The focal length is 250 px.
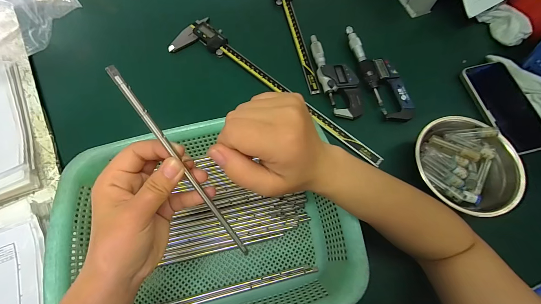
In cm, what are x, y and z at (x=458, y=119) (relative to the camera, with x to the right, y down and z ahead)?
(25.9, -4.5, 34.8)

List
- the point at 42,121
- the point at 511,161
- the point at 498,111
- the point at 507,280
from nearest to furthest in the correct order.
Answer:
the point at 507,280
the point at 511,161
the point at 42,121
the point at 498,111

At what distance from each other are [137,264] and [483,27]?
65.0 centimetres

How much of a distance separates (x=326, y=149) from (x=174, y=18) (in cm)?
40.8

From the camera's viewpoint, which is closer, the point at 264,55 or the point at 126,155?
the point at 126,155

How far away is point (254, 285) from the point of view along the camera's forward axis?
11.33 inches

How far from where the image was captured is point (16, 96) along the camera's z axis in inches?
14.44

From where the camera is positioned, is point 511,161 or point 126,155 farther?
point 511,161

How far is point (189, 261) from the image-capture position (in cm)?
30.4

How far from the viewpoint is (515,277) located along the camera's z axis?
232 millimetres

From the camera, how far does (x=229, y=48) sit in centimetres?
42.0

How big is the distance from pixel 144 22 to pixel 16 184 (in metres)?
0.314

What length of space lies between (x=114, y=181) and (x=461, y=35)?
1.861 ft

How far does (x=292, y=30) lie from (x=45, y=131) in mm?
418

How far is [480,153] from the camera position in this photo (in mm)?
324

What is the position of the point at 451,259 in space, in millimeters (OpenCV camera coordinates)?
(174, 104, 245)

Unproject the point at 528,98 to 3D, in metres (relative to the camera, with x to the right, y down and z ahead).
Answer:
(0.407, -0.085, 0.401)

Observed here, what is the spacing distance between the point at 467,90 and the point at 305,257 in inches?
14.73

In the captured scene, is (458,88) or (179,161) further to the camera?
(458,88)

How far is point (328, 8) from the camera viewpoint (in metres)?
0.553

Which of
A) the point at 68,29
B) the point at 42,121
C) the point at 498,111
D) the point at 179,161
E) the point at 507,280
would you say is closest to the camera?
the point at 179,161

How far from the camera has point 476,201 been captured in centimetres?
31.9

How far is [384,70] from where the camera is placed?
39.8cm
